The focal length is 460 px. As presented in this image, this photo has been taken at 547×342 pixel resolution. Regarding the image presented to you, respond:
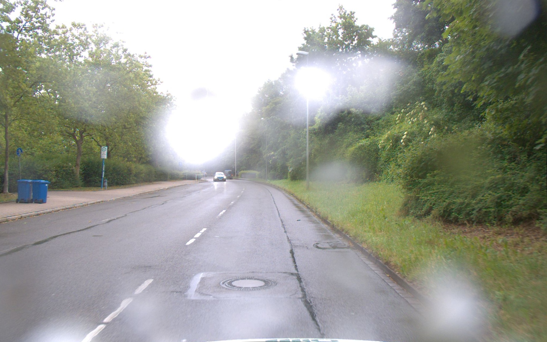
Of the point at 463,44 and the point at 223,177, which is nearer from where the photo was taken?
the point at 463,44

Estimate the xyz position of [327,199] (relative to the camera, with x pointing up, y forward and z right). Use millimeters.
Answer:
(-1284, 20051, 2176)

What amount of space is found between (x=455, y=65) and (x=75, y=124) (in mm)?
37902

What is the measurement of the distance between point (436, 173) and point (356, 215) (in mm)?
2471

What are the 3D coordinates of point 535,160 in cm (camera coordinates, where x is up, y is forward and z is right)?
(15, 940, 526)

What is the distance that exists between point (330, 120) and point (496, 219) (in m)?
32.5

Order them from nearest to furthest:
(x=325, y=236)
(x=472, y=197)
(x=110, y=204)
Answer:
(x=472, y=197), (x=325, y=236), (x=110, y=204)

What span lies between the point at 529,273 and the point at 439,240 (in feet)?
8.72

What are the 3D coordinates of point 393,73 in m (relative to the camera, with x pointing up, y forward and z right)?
(9.17, 47.01, 11.75)

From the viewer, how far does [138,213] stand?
57.2 feet

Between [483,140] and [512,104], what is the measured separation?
1827 mm

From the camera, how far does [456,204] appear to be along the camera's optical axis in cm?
982

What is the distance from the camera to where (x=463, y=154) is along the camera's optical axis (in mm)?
10510

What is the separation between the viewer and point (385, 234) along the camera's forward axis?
9014 millimetres

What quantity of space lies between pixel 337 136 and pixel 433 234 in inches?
1270

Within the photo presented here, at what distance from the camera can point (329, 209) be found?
15.5 meters

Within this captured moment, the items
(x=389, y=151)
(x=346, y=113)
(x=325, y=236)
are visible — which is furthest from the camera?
(x=346, y=113)

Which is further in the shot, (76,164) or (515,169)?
(76,164)

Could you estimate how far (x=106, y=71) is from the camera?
108 feet

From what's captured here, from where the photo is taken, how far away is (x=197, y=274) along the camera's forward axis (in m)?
7.13

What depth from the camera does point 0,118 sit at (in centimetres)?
2340

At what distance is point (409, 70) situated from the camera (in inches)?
1624

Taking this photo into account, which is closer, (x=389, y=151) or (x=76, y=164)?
(x=389, y=151)
